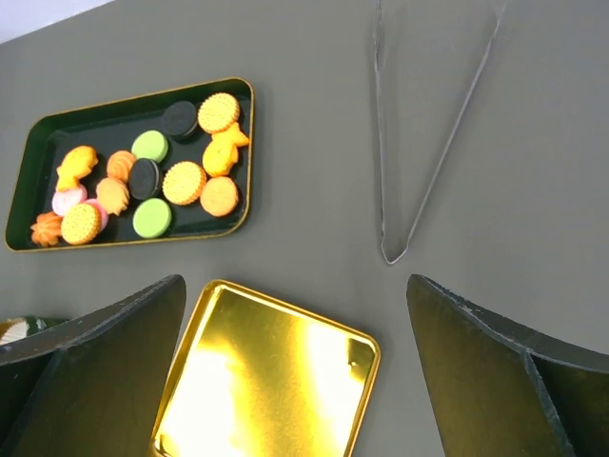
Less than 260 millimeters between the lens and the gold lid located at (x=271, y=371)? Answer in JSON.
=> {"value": false}
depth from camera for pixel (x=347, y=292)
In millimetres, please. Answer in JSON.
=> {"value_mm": 333}
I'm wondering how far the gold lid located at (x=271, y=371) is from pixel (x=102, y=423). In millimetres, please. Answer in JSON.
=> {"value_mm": 258}
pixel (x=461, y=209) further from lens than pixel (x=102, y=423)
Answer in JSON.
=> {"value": true}
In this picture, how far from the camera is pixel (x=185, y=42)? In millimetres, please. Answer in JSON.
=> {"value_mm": 473}
